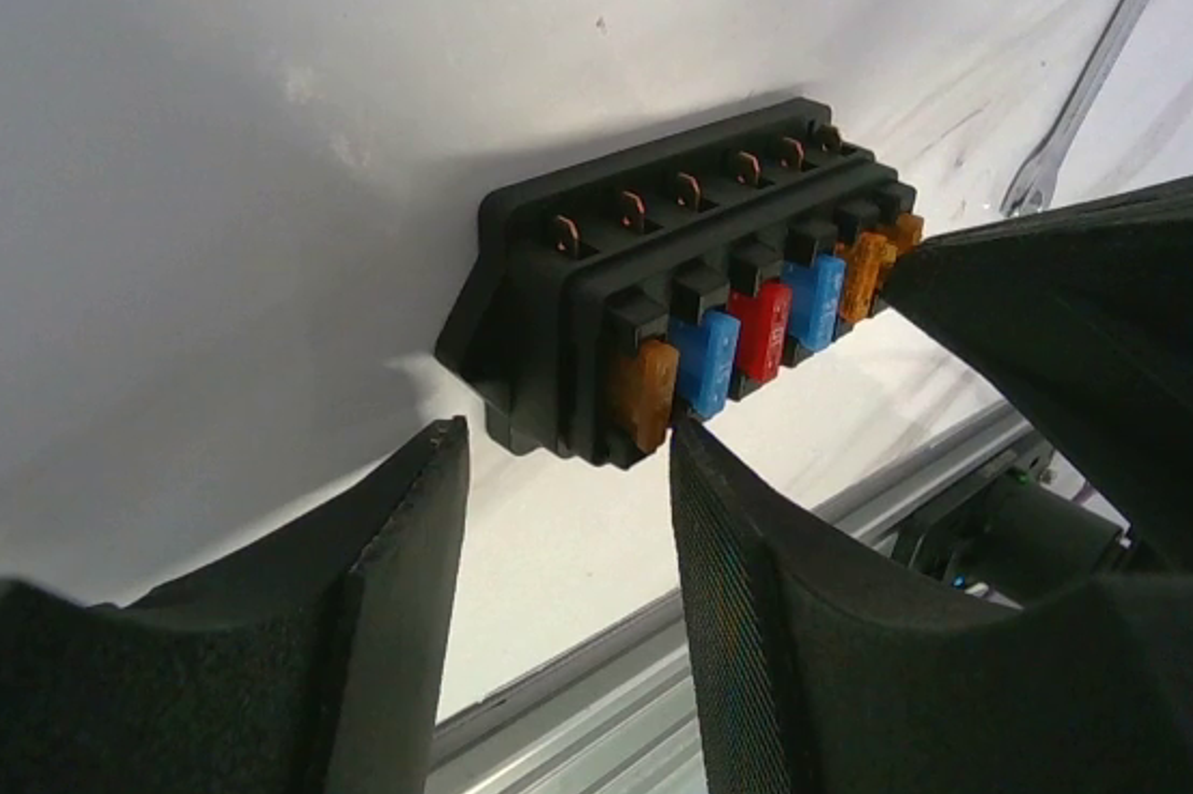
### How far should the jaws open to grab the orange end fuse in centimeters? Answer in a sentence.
The real width of the orange end fuse is roughly 1.0 cm.

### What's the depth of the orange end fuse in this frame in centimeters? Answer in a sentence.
The distance between the lens and the orange end fuse is 13.3 cm.

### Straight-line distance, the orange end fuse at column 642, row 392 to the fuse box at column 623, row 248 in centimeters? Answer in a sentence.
The estimated distance from the fuse box to the orange end fuse is 2.4 cm.

